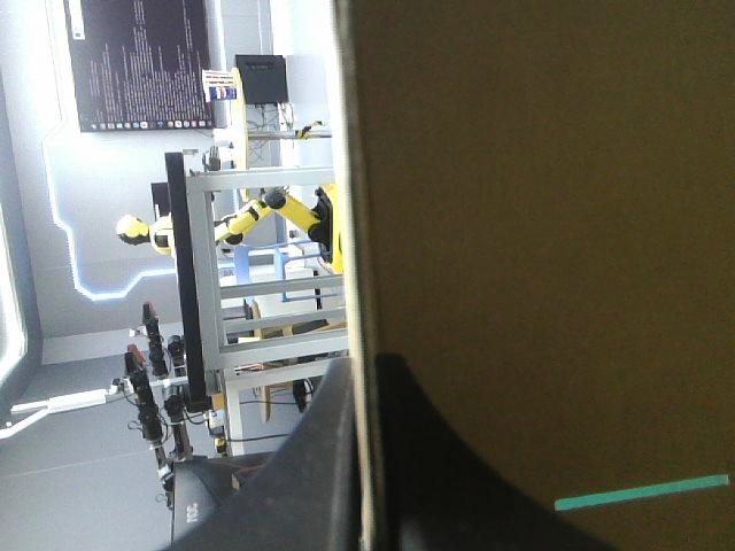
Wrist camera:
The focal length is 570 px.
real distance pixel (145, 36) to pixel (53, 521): 3.6 m
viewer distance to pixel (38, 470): 3.5 m
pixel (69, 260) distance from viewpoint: 4.9 m
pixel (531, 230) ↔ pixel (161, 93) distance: 5.2 m
